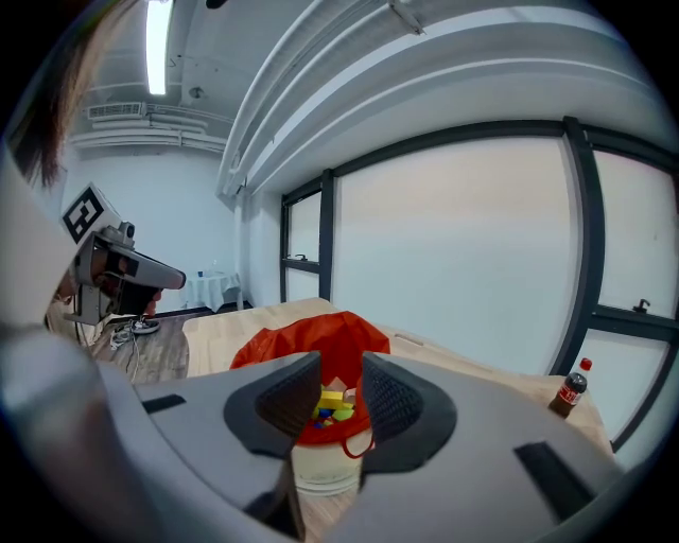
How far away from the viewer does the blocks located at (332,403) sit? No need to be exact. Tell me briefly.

Estimated at 0.2m.

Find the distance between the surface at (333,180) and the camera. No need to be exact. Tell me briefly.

Close to 1.3m.

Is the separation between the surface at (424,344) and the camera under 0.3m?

no

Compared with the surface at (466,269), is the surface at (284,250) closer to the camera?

no

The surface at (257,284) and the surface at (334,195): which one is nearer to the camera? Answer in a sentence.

The surface at (334,195) is closest.

